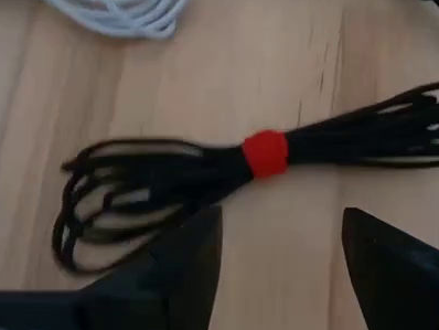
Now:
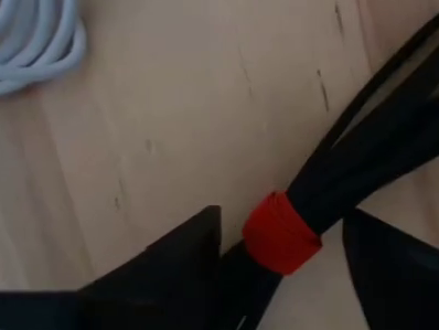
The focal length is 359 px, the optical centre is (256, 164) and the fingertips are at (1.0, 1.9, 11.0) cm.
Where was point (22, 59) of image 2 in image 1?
[142, 20]
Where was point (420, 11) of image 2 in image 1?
[368, 97]
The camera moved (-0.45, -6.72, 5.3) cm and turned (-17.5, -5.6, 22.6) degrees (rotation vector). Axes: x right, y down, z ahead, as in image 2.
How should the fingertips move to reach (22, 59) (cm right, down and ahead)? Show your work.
Match in image 1: (142, 20)
Lens distortion: small
Without the rotation = (142, 20) rotated by (17.5, 5.6, -22.6) degrees = (88, -58)
Parallax in y = -58 - 59 = -117 px
Pixels from centre = -58 - 164 = -222 px
Depth = (focal length × move down - pixels from centre × move ahead) / parallax = (359 × (-6.72) - (-222) × 5.3) / (-117) = (-2412.48 - (-1176.6)) / (-117) = -1235.88 / (-117) = 10.6 cm
Right of the camera ≈ -7.1 cm
Down from the camera ≈ -3.1 cm
From the fingertips = (right, down, depth) - fingertips = (-7.1, -3.1, 10.6) - (1.0, 1.9, 11.0) = (-8.1, -5.0, -0.4) cm
Would closing now pinch that exact spot? no
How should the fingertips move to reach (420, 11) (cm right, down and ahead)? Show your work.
Match in image 1: (368, 97)
Lens distortion: small
Without the rotation = (368, 97) rotated by (17.5, 5.6, -22.6) degrees = (361, -84)
Parallax in y = -84 - 11 = -95 px
Pixels from centre = -84 - 164 = -248 px
Depth = (focal length × move down - pixels from centre × move ahead) / parallax = (359 × (-6.72) - (-248) × 5.3) / (-95) = (-2412.48 - (-1314.4)) / (-95) = -1098.08 / (-95) = 11.6 cm
Right of the camera = (x - centre x) × depth / focal length = (420 - 256) × 11.6 / 359 = 5.3 cm
Down from the camera = (y - centre y) × depth / focal length = (11 - 164) × 11.6 / 359 = -4.9 cm
From the fingertips = (right, down, depth) - fingertips = (5.3, -4.9, 11.6) - (1.0, 1.9, 11.0) = (4.3, -6.8, 0.6) cm
Would closing now pinch that exact spot? no
